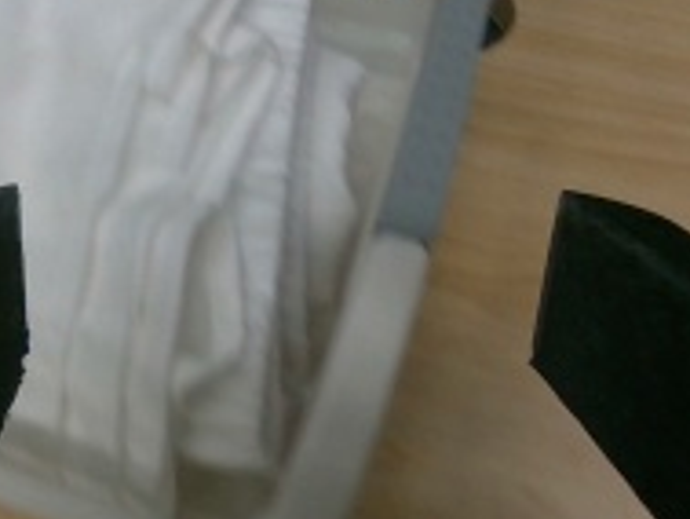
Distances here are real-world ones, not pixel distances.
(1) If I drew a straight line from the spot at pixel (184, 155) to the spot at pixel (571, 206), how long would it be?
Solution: I'd say 9.7 centimetres.
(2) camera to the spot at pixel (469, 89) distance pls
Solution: Depth: 16.9 centimetres.
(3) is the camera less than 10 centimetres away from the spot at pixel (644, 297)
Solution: Yes.
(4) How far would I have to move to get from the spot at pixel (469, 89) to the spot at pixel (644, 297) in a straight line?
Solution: Close to 9.1 centimetres.
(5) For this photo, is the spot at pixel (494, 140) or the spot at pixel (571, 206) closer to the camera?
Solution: That would be the spot at pixel (571, 206).
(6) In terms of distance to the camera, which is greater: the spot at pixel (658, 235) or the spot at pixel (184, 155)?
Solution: The spot at pixel (184, 155) is the more distant one.
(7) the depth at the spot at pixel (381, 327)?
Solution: That's 14.1 centimetres.
